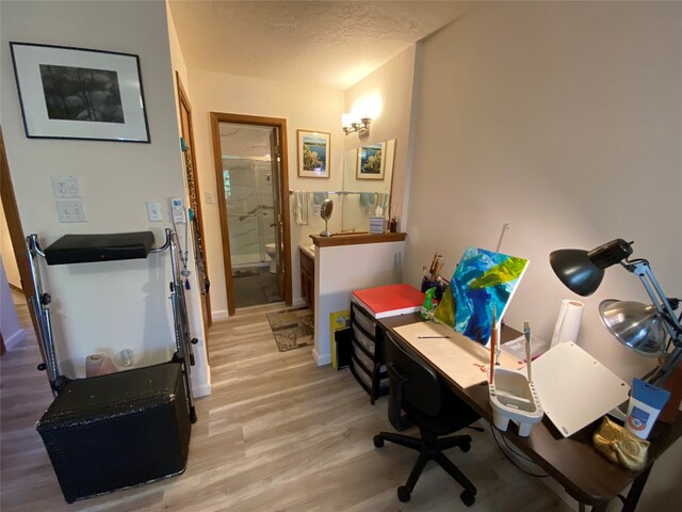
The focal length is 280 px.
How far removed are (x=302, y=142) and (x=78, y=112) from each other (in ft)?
6.28

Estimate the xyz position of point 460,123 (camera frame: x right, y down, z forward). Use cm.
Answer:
(76, -84, 179)

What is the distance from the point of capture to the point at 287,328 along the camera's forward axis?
289 centimetres

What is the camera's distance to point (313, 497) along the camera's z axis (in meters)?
1.37

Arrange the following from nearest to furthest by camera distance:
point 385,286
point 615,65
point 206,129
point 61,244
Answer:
point 615,65, point 61,244, point 385,286, point 206,129

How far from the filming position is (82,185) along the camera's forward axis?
146 cm

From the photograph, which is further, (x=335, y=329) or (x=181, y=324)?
(x=335, y=329)

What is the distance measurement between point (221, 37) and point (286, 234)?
69.0 inches

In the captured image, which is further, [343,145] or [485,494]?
[343,145]

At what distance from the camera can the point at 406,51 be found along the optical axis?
6.95 ft

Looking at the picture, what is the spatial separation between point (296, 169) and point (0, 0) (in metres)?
2.09

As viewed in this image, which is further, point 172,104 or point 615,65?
point 172,104

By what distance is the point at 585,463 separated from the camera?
32.6 inches

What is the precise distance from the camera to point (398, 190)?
2.33 m

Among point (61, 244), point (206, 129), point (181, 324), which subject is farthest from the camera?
point (206, 129)

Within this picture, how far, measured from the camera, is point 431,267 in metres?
2.08

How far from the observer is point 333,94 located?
3.05 metres

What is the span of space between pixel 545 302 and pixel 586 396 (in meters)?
0.54

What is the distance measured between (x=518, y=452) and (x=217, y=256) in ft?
9.45

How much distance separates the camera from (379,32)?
1876mm

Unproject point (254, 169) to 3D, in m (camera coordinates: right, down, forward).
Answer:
(-1.48, -1.48, 4.84)

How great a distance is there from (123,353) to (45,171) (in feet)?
3.46

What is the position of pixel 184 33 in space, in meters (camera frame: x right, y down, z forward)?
(-1.05, -1.50, 1.91)
